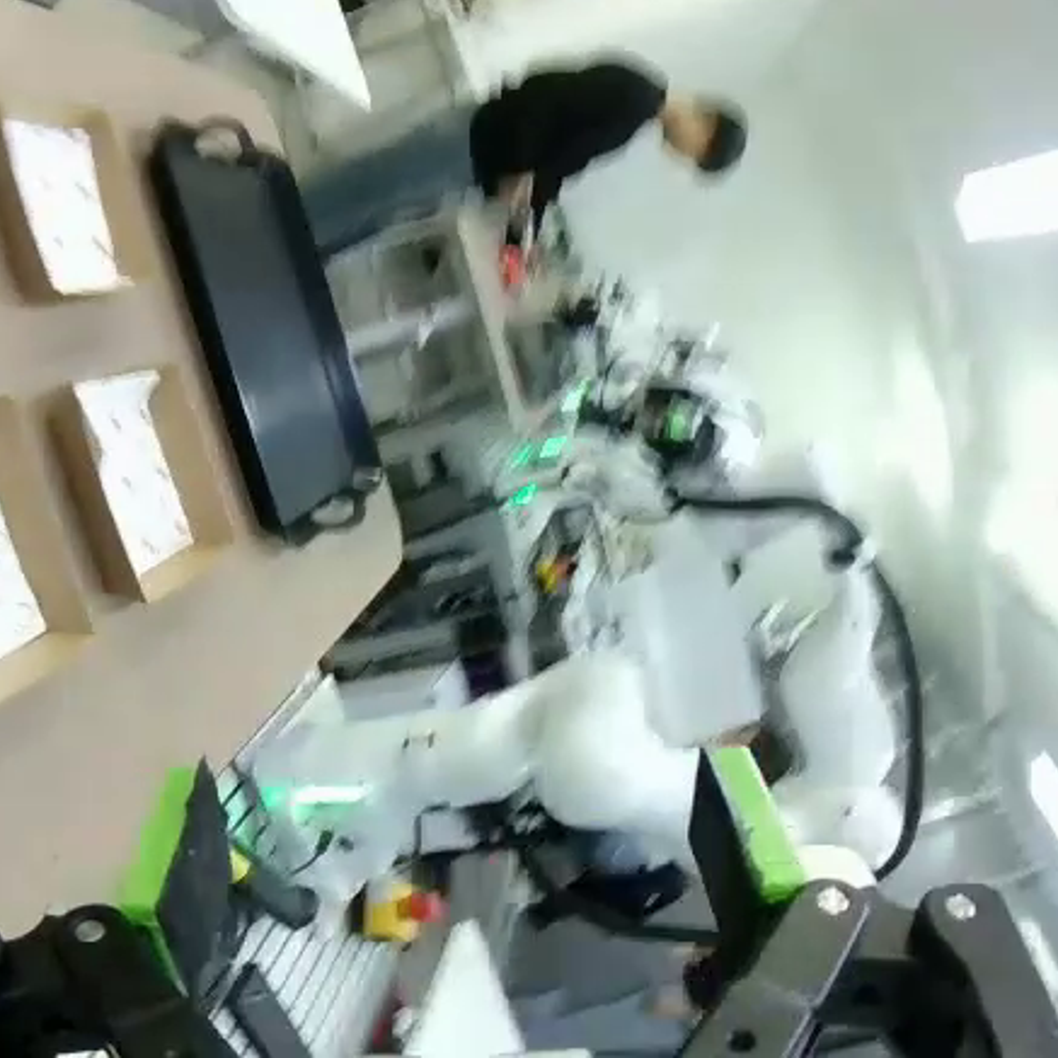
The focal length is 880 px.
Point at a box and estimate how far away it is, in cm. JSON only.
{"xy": [141, 470], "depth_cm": 59.3}
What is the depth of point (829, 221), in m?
4.005
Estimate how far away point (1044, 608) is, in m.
2.868
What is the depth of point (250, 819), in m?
0.825
